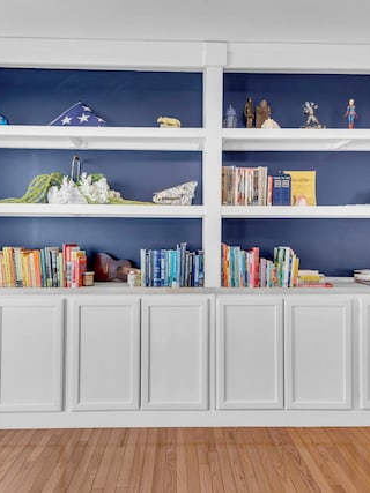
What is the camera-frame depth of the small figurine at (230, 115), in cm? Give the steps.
Edge pixels: (230, 103), (230, 128)
True size parallel to the image plane ≈ 16.8 cm
Apparent size = 128 - 103 = 25 px
Focal length ≈ 500 px
Distance from the camera = focal length * true size / apparent size = 500 * 16.8 / 25 = 336.0 cm
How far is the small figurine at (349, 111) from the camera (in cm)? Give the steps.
Edge pixels: (352, 98), (349, 128)
True size parallel to the image plane ≈ 21.6 cm
Apparent size = sqrt((352 - 349)^2 + (128 - 98)^2) = 30 px
Distance from the camera = focal length * true size / apparent size = 500 * 21.6 / 30 = 360.0 cm
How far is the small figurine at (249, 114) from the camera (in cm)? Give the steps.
Edge pixels: (249, 97), (249, 128)
True size parallel to the image plane ≈ 21.9 cm
Apparent size = 128 - 97 = 31 px
Distance from the camera = focal length * true size / apparent size = 500 * 21.9 / 31 = 353.2 cm
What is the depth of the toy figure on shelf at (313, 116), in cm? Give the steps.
Edge pixels: (312, 101), (312, 128)
True size parallel to the image plane ≈ 19.2 cm
Apparent size = 128 - 101 = 27 px
Distance from the camera = focal length * true size / apparent size = 500 * 19.2 / 27 = 355.6 cm
